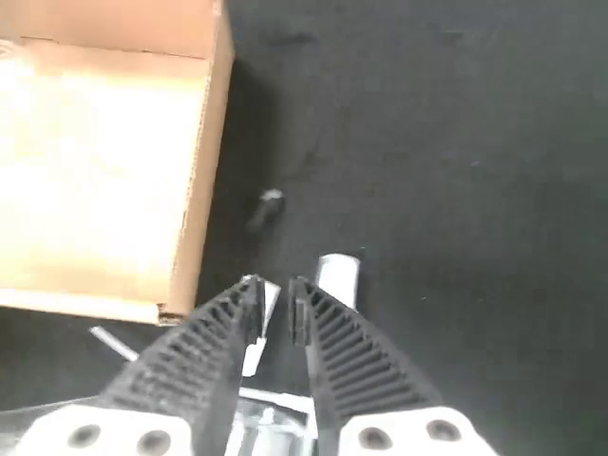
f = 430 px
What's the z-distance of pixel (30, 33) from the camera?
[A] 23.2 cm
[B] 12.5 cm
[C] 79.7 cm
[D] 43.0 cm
[A] 23.2 cm
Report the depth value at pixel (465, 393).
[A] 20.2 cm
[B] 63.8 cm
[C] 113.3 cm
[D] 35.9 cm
[A] 20.2 cm
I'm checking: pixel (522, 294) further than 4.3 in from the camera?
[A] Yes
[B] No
[A] Yes
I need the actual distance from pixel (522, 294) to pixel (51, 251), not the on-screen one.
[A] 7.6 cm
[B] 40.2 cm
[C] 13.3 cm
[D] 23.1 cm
[D] 23.1 cm
